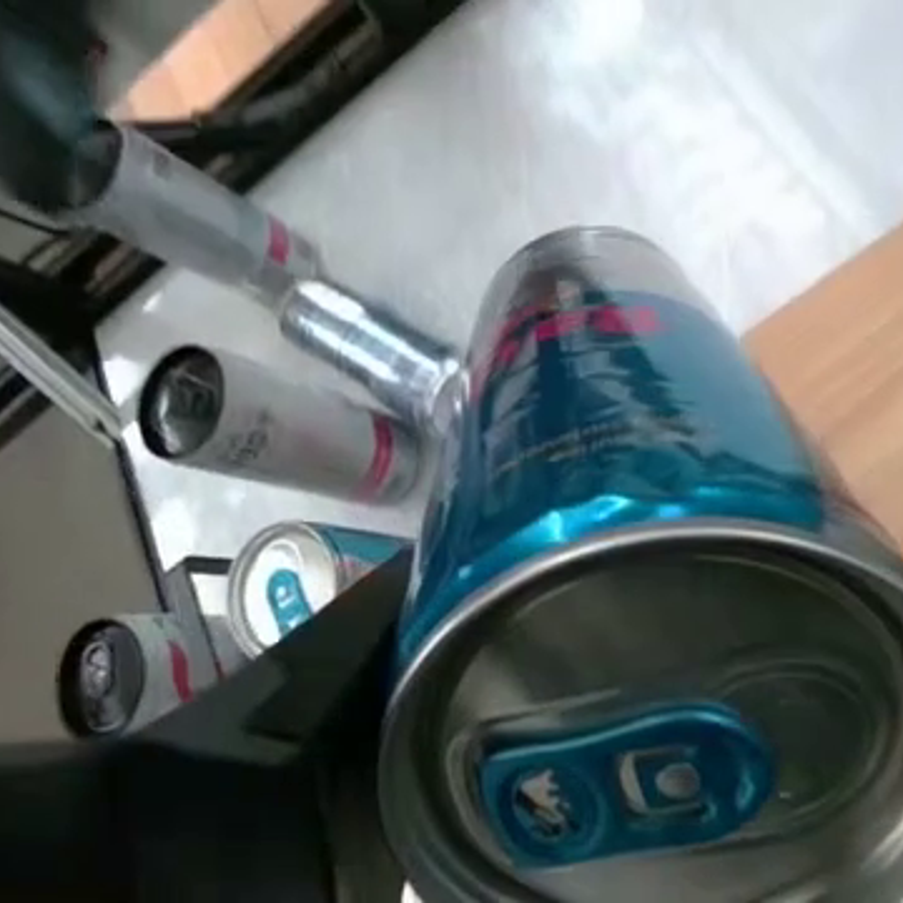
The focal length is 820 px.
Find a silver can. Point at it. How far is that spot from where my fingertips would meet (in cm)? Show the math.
Where the fingertips would meet: at (652, 590), depth ≈ 10.9 cm
Silver can: at (237, 422), depth ≈ 36.4 cm
Forward = object depth - fingertip depth = 36.4 - 10.9 = 25.5 cm
Right of the fingertips ≈ -16.2 cm
Down from the fingertips ≈ -3.2 cm
Total distance = sqrt(forward^2 + right^2 + down^2) = sqrt(25.5^2 + (-16.2)^2 + (-3.2)^2) = 30.4 cm
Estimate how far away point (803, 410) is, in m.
0.37
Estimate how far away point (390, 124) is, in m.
0.58
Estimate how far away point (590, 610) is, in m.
0.07
